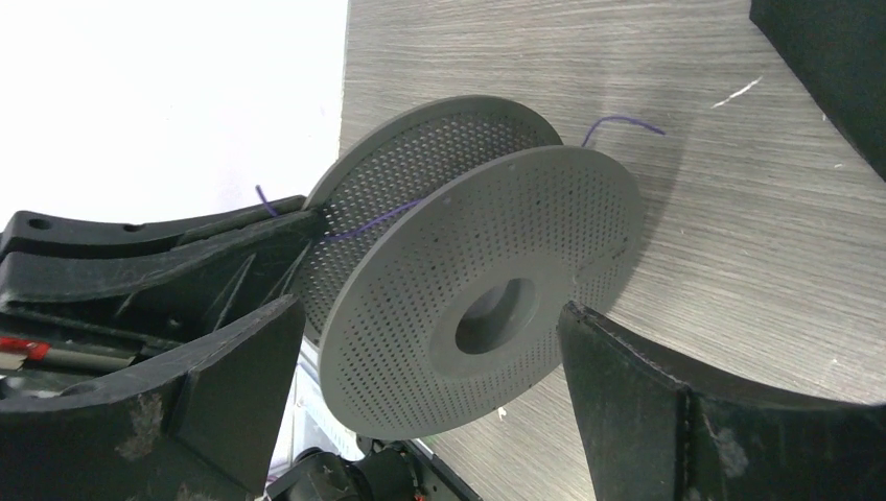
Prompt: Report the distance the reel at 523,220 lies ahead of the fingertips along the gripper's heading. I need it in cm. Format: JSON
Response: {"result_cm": 6.0}

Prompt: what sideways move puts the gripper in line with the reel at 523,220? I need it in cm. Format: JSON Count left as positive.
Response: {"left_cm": -4.2}

